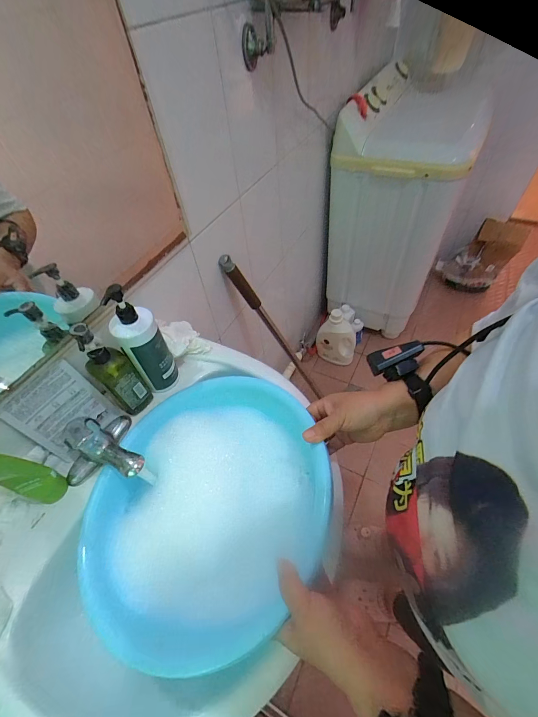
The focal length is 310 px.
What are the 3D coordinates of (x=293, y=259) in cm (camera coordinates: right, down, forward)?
(10.1, -40.5, 126.4)

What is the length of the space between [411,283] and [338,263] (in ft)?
1.175

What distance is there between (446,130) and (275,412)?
3.814 feet

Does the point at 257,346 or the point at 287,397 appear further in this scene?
the point at 257,346

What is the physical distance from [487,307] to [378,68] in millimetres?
1269

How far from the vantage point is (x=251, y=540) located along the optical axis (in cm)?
44.0

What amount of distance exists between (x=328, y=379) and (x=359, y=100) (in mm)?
1096

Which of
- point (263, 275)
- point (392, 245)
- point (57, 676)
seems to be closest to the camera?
point (57, 676)

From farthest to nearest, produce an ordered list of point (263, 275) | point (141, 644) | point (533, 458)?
point (263, 275) > point (141, 644) > point (533, 458)

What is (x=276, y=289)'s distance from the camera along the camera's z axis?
1.393 meters

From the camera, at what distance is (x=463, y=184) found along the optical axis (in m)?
1.020

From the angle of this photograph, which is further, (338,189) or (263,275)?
(263,275)

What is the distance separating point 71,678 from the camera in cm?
40.6

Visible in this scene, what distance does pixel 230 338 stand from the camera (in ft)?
3.806

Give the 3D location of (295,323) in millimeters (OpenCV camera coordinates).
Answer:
(135, -181, 1571)

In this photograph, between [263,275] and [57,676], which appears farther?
[263,275]

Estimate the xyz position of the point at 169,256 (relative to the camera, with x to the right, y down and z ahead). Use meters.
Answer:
(-0.189, -0.193, 0.583)

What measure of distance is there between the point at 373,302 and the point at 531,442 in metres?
1.404

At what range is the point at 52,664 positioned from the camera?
0.408 metres

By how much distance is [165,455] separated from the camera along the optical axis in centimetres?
50.6

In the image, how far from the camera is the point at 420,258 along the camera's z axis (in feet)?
4.185

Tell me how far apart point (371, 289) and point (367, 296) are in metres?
0.042

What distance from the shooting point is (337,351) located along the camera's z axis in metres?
1.535
